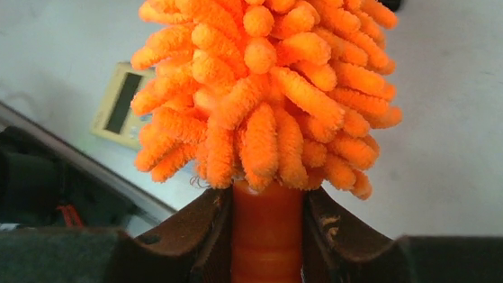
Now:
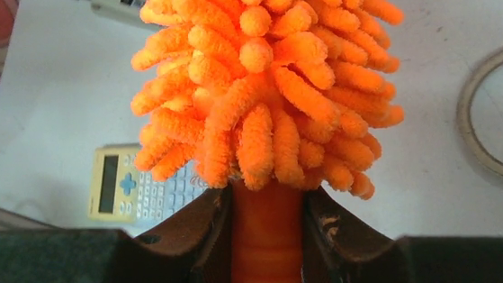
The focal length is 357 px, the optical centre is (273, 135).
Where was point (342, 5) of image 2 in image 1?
moved
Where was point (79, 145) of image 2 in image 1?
[97, 53]
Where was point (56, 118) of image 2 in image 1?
[77, 17]
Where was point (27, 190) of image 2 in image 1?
[24, 83]
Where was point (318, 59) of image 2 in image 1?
moved
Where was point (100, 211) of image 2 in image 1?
[106, 129]
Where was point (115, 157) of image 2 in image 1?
[138, 77]
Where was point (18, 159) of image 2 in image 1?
[21, 48]
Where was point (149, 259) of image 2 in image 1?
on the gripper
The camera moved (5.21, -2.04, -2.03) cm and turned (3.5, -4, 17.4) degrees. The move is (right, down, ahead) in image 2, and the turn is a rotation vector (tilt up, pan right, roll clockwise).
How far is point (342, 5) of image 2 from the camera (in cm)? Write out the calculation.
Same point in image 1: it moved, so can't triangulate
Estimated depth ≈ 12.0 cm
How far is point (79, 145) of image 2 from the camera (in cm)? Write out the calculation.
Same point in image 1: (97, 53)
Lens distortion: small
Without the rotation = (97, 53) rotated by (-3.5, 4, -17.4) degrees = (115, 128)
Disparity in x = 115 − 79 = 36 px
Pixels from centre = 115 − 273 = -158 px
Depth = (focal length × move right − pixels from centre × move ahead) / disparity = (357 × 5.21 − (-158) × (-2.03)) / 36 = (1859.97 − 320.74) / 36 = 1539.23 / 36 = 42.8 cm
